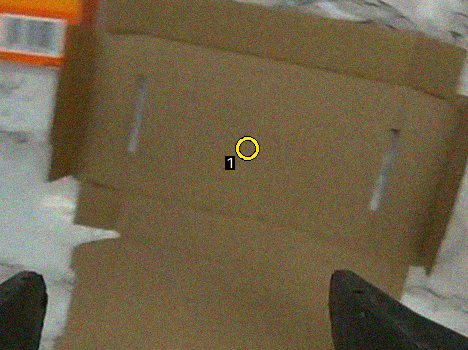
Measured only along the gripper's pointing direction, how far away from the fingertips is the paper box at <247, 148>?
Approximately 126 mm

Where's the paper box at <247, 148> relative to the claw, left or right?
Right

